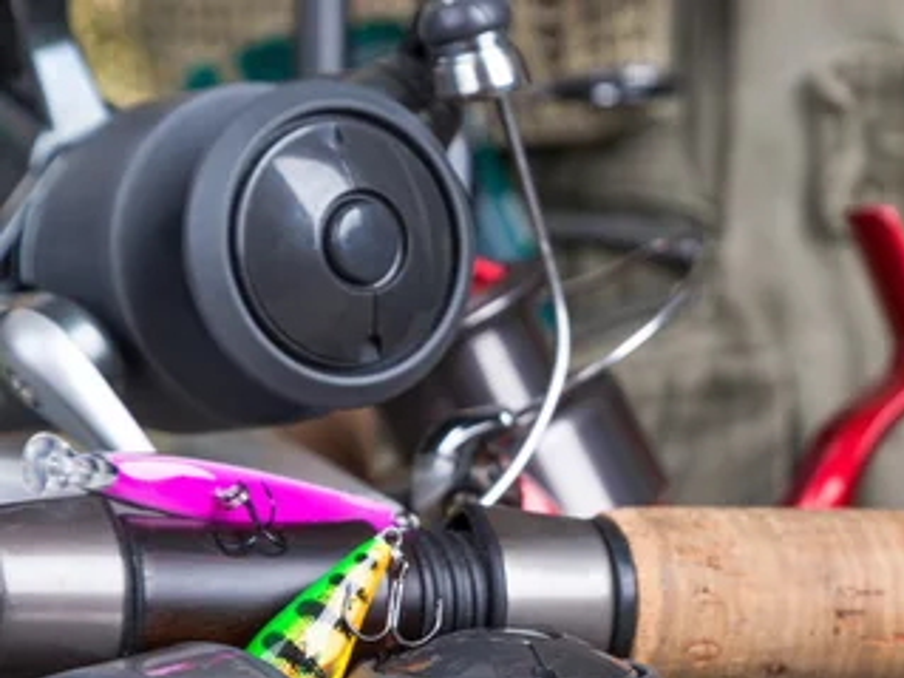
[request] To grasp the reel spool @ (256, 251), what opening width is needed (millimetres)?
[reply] 47
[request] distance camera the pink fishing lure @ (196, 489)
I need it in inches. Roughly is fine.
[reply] 20
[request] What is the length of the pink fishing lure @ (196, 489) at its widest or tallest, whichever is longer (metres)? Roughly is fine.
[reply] 0.05
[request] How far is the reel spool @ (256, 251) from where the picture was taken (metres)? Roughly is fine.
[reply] 0.52
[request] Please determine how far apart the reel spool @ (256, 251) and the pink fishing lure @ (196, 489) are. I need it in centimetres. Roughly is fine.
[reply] 3
